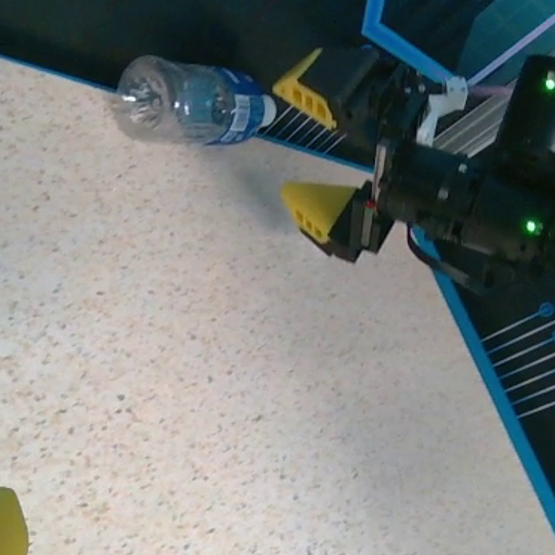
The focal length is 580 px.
<question>I'm about to grab the bottle. How wide is it? Measure in cm. Answer in JSON.</question>
<answer>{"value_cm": 6}</answer>
<question>what depth is the bottle at
Measure in cm. Answer in JSON.</question>
<answer>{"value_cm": 45}</answer>
